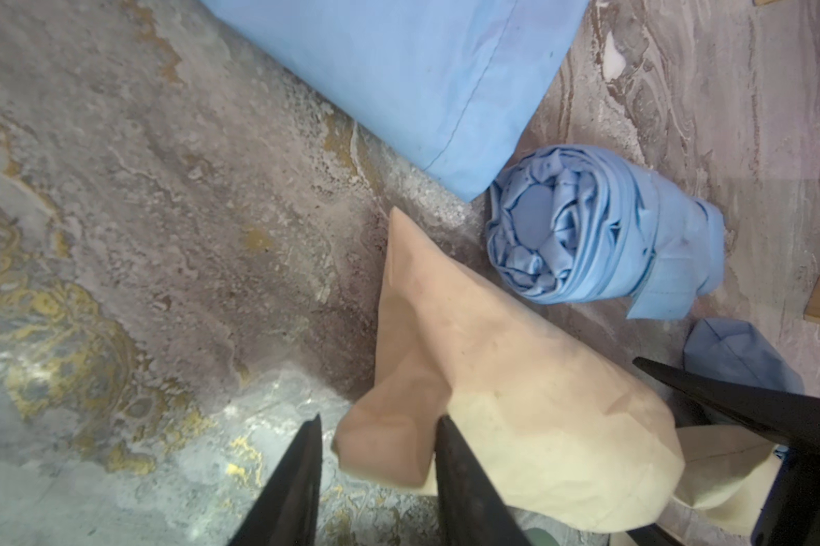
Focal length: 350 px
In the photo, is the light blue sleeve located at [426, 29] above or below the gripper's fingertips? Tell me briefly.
The light blue sleeve located at [426, 29] appears above the gripper's fingertips in the photo.
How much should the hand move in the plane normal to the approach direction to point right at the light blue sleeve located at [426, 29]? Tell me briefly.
You'd move 14 millimetres to the right and 93 millimetres up.
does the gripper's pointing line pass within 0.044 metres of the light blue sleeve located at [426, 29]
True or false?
False.
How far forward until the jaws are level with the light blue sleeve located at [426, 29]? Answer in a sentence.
For the fingertips to be even with the light blue sleeve located at [426, 29], the arm must advance 56 millimetres.
